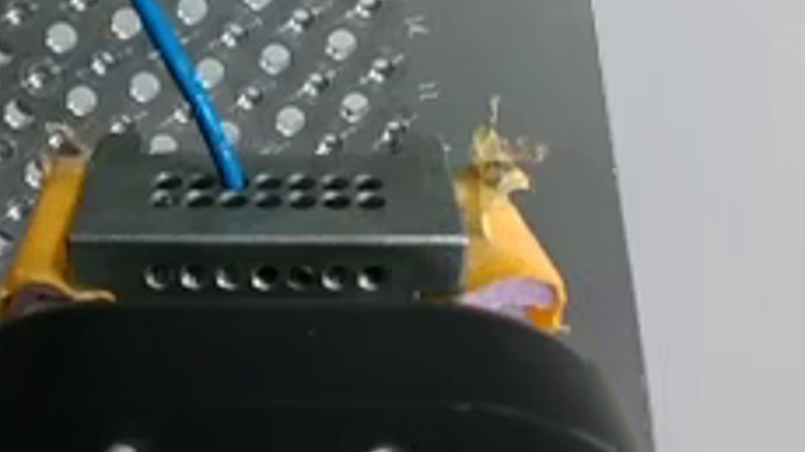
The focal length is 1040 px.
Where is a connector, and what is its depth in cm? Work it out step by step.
Position in the image: (260, 247)
Edge pixels: (78, 216), (463, 221)
Span in the image = sqrt((463 - 78)^2 + (221 - 216)^2) = 385 px
Real span: about 4.3 cm
Depth = focal length * real span / span in the image = 1040 * 4.3 / 385 = 11.6 cm
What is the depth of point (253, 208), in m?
0.12
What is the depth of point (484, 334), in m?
0.08
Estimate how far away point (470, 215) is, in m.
0.12
